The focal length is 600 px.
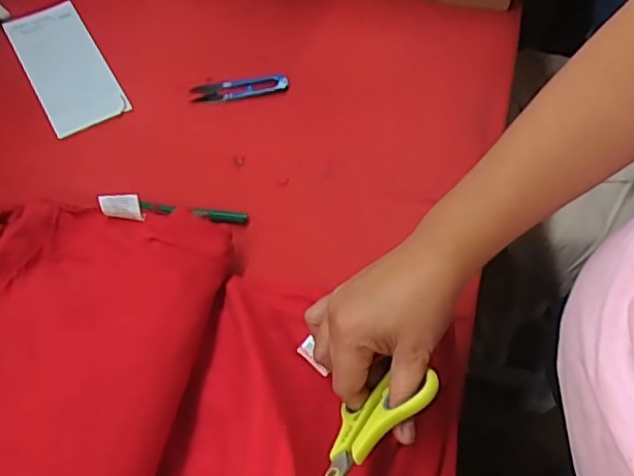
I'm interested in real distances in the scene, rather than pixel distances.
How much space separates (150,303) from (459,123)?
0.366m

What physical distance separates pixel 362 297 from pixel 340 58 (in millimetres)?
342

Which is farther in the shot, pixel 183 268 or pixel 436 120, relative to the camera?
pixel 436 120

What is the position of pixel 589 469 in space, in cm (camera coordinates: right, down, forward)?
(16.4, 13.9, 35.4)

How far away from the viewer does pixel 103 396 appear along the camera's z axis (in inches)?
17.39

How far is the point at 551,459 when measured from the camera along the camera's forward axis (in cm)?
120.1

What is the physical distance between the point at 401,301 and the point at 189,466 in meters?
0.219

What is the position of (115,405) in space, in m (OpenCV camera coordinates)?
(-0.145, 0.120, 0.441)

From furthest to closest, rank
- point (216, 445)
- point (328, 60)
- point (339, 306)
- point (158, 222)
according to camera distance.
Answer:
point (328, 60) > point (158, 222) > point (216, 445) > point (339, 306)

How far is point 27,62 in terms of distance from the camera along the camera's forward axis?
2.191ft

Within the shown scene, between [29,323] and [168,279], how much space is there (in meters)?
0.103

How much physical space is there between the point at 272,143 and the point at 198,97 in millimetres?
104

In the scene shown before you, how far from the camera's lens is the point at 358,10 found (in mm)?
696

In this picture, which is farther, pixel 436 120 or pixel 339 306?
pixel 436 120

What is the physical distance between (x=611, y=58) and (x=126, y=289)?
1.261 ft

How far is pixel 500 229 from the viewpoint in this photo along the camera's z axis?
412 mm

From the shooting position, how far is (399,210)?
1.957 feet

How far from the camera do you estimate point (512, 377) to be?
1.135m

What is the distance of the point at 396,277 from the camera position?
1.370 feet

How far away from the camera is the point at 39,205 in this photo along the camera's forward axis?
52.8 cm

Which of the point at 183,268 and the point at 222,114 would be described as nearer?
the point at 183,268

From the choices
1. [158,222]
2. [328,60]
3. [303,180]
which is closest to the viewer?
[158,222]

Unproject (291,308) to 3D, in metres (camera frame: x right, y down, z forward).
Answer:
(-0.022, 0.061, 0.523)
